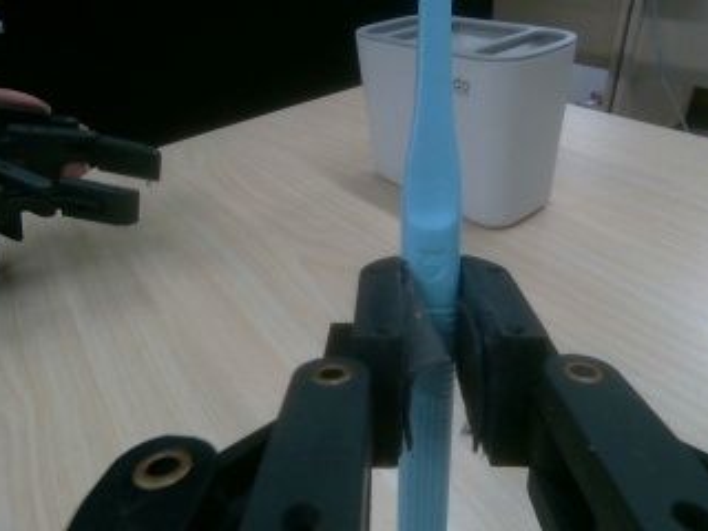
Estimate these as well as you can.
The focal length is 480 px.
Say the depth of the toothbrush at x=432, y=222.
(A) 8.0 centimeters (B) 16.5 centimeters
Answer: A
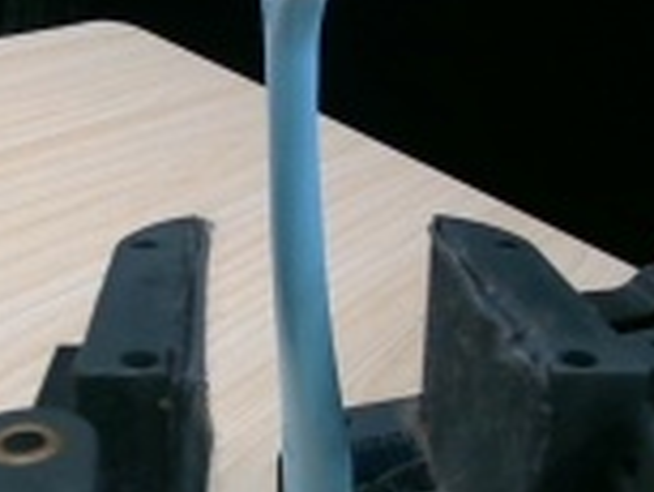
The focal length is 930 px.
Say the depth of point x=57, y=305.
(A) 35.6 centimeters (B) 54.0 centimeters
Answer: A
